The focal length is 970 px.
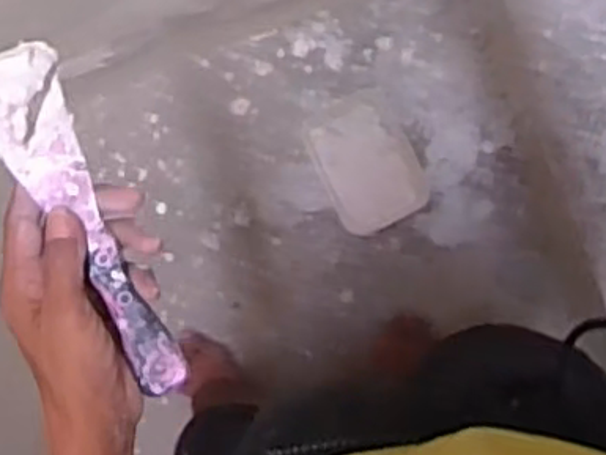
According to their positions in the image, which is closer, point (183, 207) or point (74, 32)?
point (74, 32)

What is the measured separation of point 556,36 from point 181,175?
24.05 inches

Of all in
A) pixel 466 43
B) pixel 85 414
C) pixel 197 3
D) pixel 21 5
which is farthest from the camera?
pixel 466 43

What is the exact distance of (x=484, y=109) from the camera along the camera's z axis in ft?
4.964

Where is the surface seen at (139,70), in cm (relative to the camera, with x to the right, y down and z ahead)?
(-26.3, -25.3, 155.6)

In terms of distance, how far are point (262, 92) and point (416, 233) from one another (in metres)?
0.339

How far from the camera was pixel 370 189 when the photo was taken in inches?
61.20

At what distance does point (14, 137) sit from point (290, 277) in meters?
1.082

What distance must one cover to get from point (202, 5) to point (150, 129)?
1.341ft

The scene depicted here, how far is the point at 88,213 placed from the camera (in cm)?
53.1

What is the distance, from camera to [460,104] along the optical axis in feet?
5.015

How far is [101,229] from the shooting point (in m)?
0.533

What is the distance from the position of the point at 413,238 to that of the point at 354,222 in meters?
0.136

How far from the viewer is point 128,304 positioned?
1.749ft

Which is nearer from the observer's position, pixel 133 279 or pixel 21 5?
pixel 133 279

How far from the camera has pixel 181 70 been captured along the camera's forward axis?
1.554 metres

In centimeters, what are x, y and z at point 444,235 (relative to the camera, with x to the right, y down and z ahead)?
(22.6, 1.3, 158.5)

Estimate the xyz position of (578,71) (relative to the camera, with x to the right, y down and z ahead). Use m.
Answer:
(0.358, -0.203, 1.311)

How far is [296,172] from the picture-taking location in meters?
1.563

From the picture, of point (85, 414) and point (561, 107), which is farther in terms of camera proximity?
point (561, 107)

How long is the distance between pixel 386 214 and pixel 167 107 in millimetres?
390

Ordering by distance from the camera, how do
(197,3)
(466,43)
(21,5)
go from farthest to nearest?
(466,43), (197,3), (21,5)

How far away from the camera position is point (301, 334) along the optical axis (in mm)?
1571
